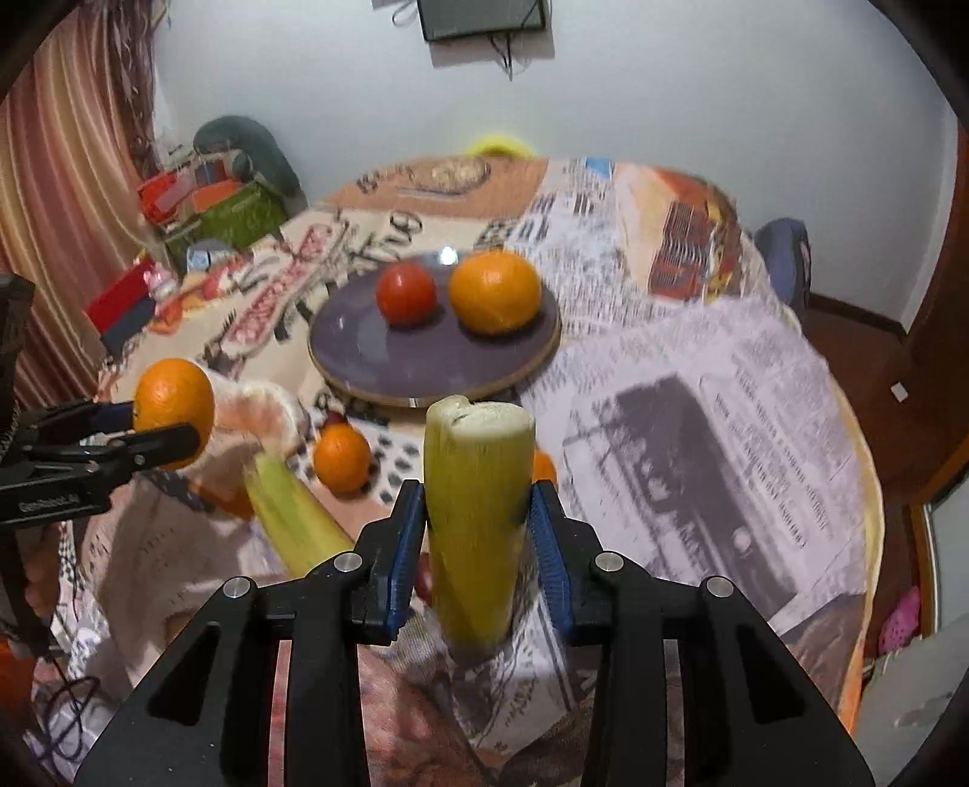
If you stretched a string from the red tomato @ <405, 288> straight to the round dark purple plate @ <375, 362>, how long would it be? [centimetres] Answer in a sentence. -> I'd say 5.9 centimeters.
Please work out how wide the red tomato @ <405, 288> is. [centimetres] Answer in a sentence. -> I'd put it at 4.7 centimeters.
